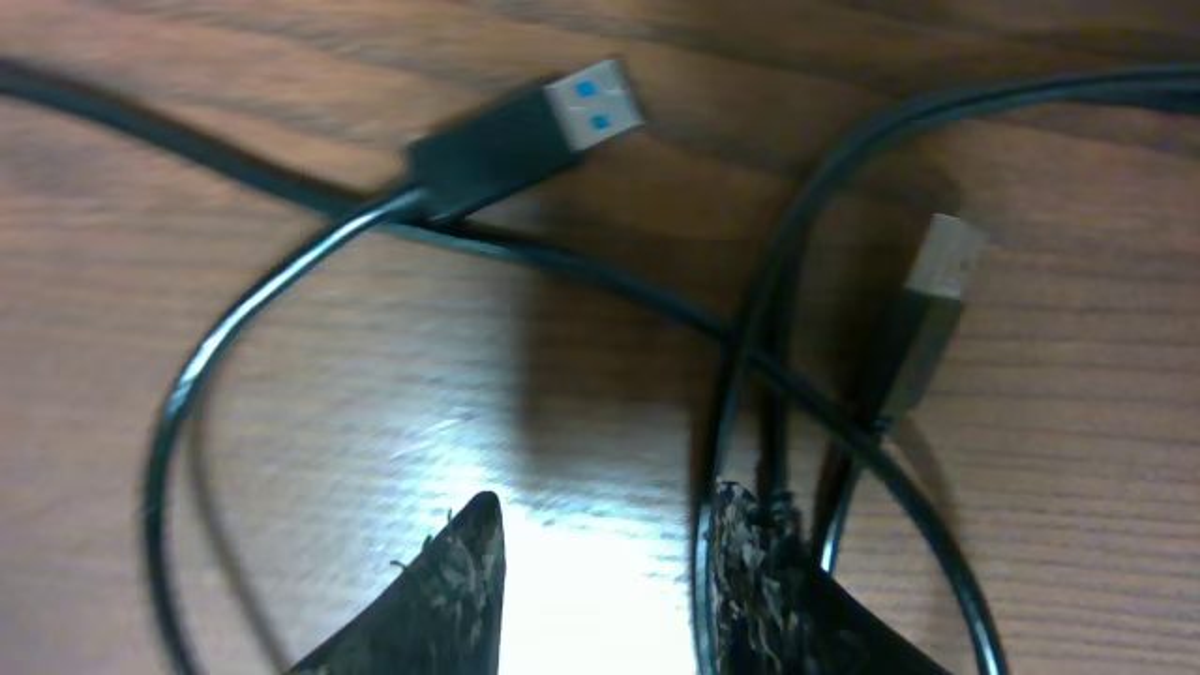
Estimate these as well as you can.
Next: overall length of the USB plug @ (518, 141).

about 0.04 metres

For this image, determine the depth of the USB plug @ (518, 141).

about 0.10 metres

